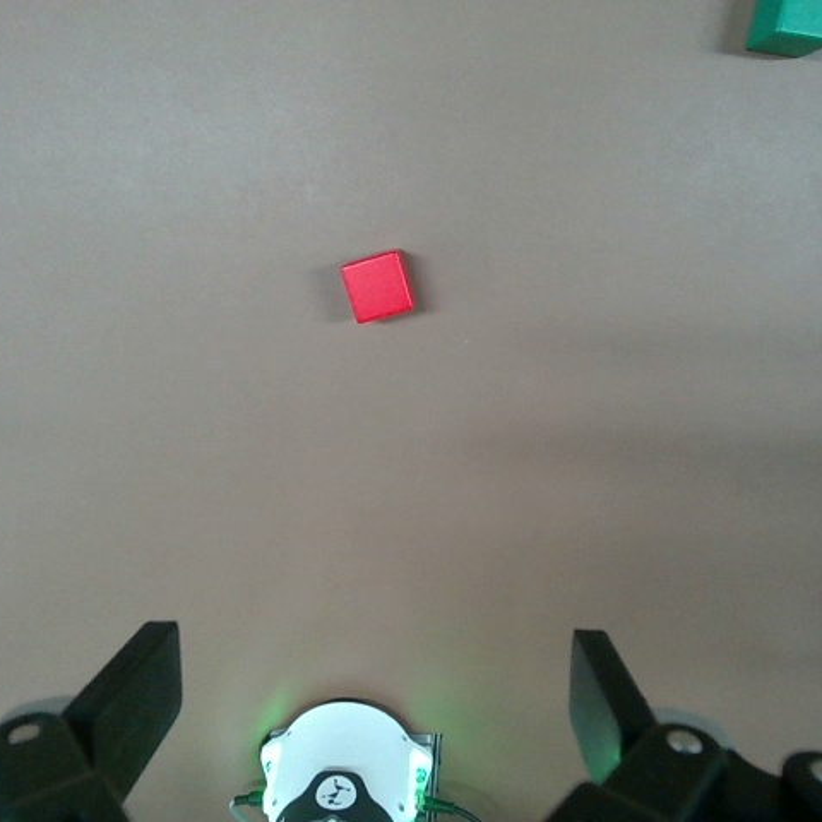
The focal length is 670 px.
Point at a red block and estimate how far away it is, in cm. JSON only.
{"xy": [375, 281], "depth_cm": 54.7}
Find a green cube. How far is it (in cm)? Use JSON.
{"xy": [786, 26], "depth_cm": 49.5}
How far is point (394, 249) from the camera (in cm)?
58.8
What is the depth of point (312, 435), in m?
0.637
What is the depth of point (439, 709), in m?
0.725
